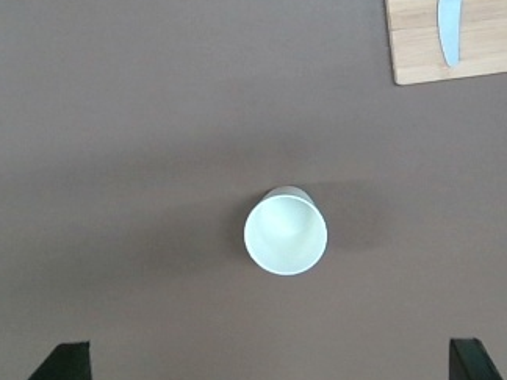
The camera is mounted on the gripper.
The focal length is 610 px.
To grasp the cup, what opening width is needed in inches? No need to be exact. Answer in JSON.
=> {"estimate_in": 3}
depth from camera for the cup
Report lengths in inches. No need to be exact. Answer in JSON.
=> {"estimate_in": 23}
